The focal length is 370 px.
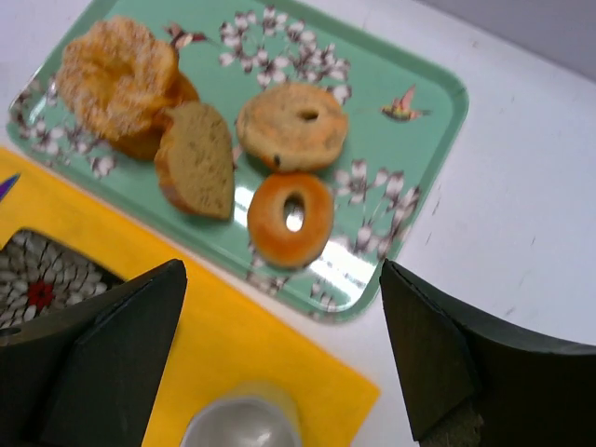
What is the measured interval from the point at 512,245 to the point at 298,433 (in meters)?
0.284

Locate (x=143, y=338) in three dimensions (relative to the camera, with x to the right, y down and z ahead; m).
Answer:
(-0.045, 0.032, 0.106)

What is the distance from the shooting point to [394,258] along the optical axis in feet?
1.195

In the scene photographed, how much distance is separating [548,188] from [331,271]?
0.252 m

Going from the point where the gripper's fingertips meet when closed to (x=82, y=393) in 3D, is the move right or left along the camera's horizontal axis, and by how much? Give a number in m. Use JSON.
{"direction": "left", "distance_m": 0.039}

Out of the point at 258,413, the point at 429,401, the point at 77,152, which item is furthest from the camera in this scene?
the point at 77,152

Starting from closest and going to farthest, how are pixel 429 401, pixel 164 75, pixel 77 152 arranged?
pixel 429 401 < pixel 164 75 < pixel 77 152

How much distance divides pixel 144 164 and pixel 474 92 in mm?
379

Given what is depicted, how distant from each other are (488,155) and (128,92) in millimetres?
371

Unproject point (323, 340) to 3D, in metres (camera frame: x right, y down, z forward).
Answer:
(0.025, 0.109, 0.356)

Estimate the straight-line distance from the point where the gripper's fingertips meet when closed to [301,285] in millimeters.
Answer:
222

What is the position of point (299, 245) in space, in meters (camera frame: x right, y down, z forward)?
(0.001, 0.015, 0.340)

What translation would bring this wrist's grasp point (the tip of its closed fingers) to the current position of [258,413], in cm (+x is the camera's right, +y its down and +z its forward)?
(-2.3, 11.7, 11.4)

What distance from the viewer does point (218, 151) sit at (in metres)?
0.367

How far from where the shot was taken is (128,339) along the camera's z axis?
3.78 inches

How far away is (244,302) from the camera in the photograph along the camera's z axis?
1.179 ft

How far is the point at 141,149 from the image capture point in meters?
0.371

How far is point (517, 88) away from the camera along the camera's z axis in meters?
0.413

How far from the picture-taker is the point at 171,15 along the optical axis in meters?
0.439

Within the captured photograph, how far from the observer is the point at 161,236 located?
38.1 centimetres

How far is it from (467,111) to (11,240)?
490 millimetres

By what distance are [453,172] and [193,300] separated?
0.996 feet

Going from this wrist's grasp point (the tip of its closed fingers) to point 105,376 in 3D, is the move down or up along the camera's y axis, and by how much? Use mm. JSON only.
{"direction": "down", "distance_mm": 18}

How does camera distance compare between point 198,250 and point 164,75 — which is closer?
point 164,75

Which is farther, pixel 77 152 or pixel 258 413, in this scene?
pixel 77 152

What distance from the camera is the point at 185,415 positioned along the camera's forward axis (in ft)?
1.114

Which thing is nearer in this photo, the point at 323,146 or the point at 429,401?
the point at 429,401
